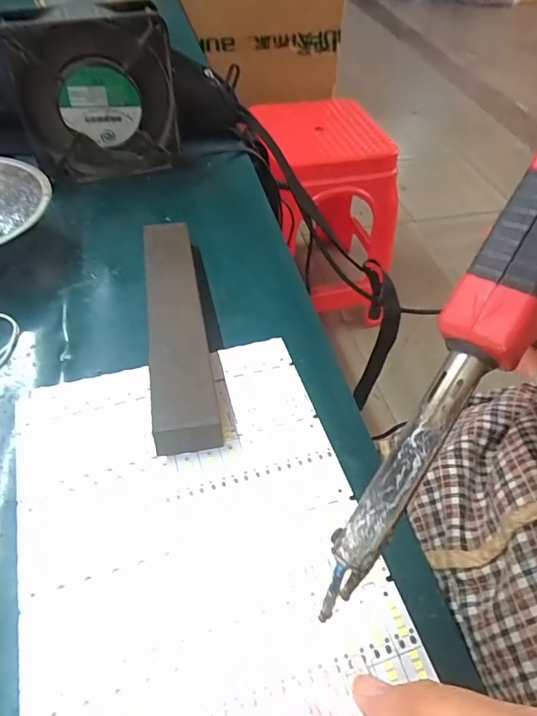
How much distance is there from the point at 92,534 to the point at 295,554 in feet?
0.296

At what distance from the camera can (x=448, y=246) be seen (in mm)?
1509

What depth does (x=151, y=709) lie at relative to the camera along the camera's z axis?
0.177 meters

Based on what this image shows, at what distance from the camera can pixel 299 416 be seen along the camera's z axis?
0.262 meters

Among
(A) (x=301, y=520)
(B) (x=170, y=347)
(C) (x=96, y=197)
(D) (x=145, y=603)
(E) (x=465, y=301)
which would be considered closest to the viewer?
(E) (x=465, y=301)

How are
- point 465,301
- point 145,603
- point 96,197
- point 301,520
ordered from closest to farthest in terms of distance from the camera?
point 465,301, point 145,603, point 301,520, point 96,197

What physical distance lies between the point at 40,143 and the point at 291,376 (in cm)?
28.9

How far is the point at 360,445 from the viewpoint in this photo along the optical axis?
0.266 metres

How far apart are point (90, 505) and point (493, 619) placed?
0.647ft

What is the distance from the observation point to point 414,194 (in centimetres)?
174.0

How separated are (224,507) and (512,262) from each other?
15.8 centimetres

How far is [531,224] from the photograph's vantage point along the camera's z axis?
16.3 cm

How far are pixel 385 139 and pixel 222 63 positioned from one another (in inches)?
23.05

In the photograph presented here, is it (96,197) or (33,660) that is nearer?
(33,660)

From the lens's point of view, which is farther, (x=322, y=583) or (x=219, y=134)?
(x=219, y=134)

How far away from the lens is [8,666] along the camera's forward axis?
0.197 m

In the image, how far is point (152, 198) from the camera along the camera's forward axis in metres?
0.405

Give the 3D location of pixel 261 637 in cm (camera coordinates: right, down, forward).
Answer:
(-0.3, 11.0, 19.5)

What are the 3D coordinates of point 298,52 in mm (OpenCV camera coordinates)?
(83, -844, 1338)

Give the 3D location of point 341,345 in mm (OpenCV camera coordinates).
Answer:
(188, -31, 1251)

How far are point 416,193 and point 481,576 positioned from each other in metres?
1.708

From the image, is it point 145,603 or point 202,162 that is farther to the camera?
point 202,162

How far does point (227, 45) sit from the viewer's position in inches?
50.02
